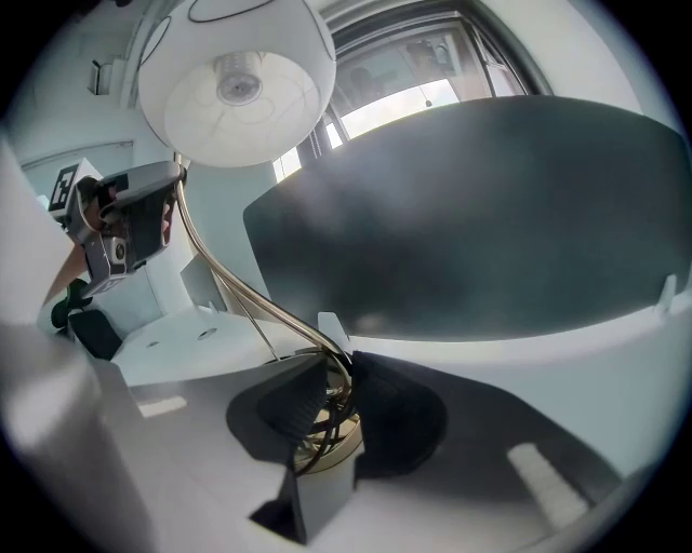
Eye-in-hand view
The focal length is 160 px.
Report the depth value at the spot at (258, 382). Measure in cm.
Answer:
Maybe 6.1 centimeters.
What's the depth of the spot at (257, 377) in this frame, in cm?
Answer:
Roughly 6.6 centimeters from the viewpoint.
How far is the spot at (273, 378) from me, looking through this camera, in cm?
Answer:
Looks like 6.7 centimeters.
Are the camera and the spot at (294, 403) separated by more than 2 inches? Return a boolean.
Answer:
true
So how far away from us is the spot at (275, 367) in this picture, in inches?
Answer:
About 3.1 inches.
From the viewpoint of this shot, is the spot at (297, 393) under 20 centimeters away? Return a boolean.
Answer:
true
